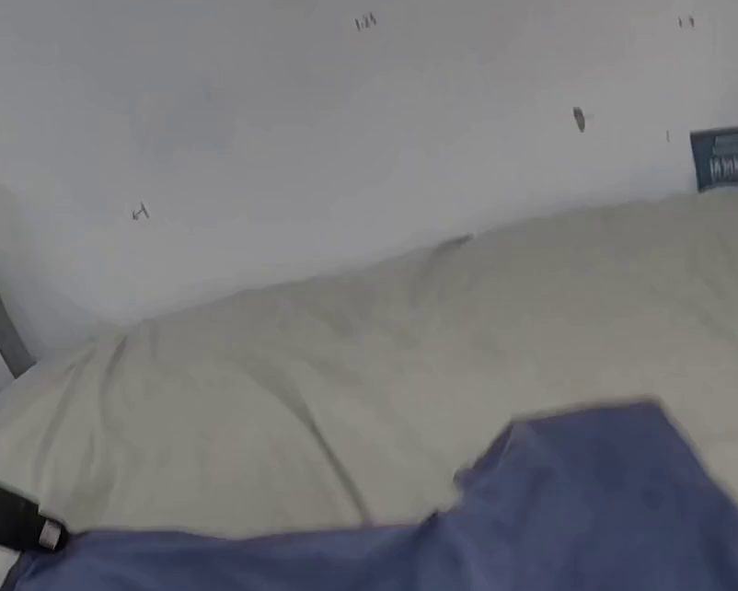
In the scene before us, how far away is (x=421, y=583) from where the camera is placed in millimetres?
259

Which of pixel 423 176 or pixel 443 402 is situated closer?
pixel 443 402

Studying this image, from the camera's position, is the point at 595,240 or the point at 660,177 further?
the point at 660,177

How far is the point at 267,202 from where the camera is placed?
111.5cm

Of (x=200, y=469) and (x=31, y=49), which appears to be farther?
(x=31, y=49)

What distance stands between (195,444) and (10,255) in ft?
3.90

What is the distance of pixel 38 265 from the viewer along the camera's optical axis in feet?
4.21

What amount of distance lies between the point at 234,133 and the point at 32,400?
2.279 ft

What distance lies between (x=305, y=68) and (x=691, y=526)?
1.00 meters

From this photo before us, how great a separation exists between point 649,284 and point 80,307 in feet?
4.40

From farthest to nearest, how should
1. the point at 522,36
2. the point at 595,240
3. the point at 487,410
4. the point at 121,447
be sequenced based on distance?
the point at 522,36 → the point at 595,240 → the point at 121,447 → the point at 487,410

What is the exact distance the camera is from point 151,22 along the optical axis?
100.3 cm

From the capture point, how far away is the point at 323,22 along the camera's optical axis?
38.01 inches

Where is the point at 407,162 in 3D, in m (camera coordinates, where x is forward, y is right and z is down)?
(1.039, 0.079, -0.267)

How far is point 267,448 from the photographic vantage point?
461 mm

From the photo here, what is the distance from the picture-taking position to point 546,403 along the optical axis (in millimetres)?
407

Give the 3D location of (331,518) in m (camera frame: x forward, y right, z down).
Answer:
(0.347, -0.025, 0.158)

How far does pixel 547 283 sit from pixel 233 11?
32.29 inches

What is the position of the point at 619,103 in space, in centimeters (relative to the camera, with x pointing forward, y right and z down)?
(92.0, 48.3, -38.7)

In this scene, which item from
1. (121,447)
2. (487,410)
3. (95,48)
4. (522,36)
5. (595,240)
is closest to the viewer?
(487,410)

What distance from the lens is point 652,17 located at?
84.9cm

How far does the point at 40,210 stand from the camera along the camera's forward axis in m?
1.22

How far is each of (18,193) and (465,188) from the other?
114.2 cm
